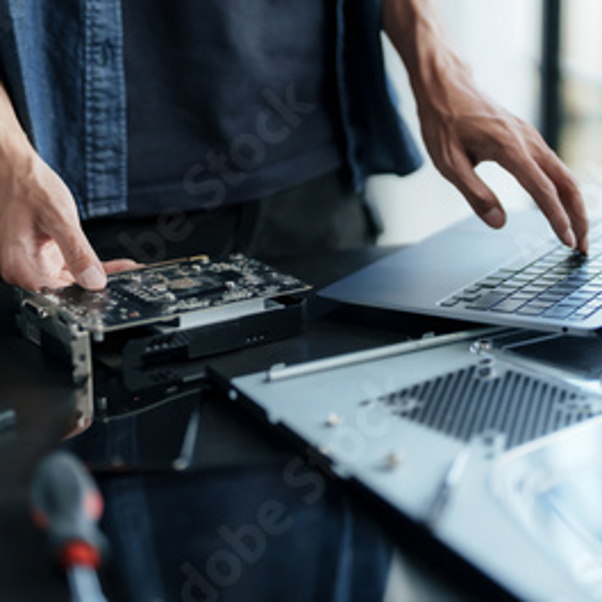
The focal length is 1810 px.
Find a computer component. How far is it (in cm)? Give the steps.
Pixel: (160, 325)
Edges: (35, 344), (307, 289)
Apparent span = √((307 − 35)² + (344 − 289)²) = 278 px
Physical span ≈ 19.6 cm
Depth = focal length × physical span / apparent span = 1810 × 19.6 / 278 = 127.6 cm
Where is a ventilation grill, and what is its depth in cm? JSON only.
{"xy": [496, 405], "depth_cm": 115.3}
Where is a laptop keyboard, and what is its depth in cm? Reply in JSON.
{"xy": [562, 278], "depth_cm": 138.0}
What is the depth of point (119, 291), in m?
1.294
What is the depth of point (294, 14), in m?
1.632
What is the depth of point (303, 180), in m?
1.644
